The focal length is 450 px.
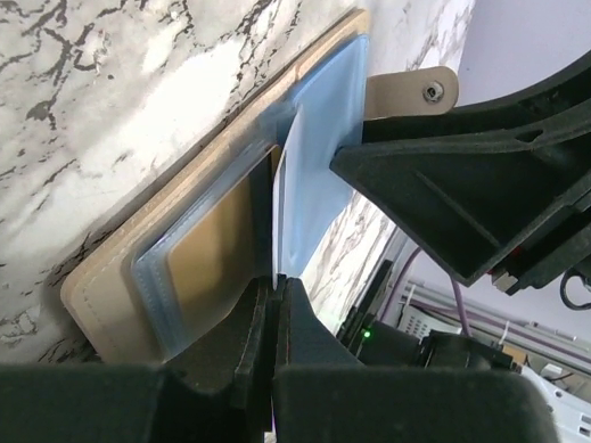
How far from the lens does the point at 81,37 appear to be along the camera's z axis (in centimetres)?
7.9

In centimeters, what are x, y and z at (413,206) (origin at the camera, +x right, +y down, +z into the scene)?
(5.2, -0.6, 19.7)

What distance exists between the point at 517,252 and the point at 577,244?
0.026 m

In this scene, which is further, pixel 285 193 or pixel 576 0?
pixel 576 0

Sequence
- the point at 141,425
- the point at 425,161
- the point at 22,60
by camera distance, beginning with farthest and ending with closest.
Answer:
the point at 425,161
the point at 22,60
the point at 141,425

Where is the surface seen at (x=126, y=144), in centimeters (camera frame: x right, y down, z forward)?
(-3.7, -1.7, 9.8)

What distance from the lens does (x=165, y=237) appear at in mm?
108

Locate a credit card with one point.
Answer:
[285,196]

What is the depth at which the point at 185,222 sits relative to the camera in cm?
11.3

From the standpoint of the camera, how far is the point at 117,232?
0.329 ft

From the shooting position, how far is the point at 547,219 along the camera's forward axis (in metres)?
0.175

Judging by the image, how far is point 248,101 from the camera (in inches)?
5.37

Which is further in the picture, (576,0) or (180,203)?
(576,0)

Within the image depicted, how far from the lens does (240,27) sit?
120 mm

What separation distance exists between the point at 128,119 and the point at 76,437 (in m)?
0.078

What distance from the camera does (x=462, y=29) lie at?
44.3 centimetres

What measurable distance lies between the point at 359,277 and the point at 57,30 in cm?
35.1
